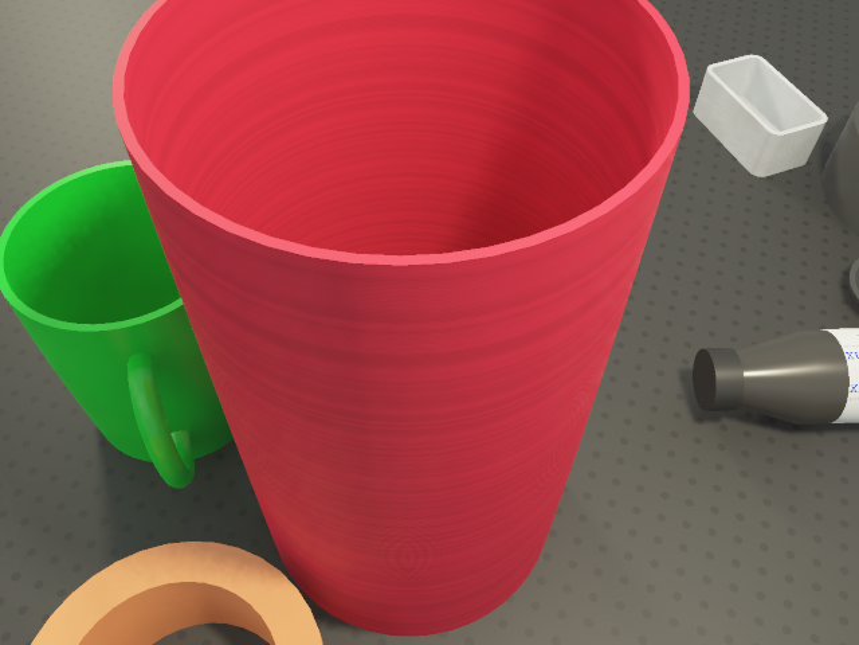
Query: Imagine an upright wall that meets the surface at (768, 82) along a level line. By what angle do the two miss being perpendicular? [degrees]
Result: Roughly 90°.
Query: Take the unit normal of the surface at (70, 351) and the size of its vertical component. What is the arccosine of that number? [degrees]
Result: Roughly 89°.
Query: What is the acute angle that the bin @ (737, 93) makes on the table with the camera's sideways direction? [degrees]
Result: Roughly 68°.
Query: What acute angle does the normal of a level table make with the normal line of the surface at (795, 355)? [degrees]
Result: Roughly 19°.
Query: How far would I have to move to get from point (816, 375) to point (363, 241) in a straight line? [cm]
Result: Roughly 21.3 cm.
